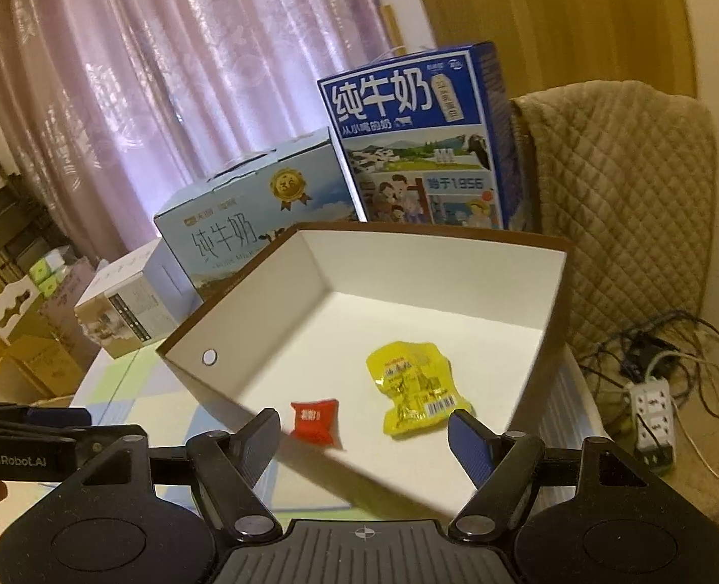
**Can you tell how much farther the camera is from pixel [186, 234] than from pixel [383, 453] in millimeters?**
183 mm

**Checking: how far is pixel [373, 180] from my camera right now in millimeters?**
527 mm

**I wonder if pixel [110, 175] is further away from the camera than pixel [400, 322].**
yep

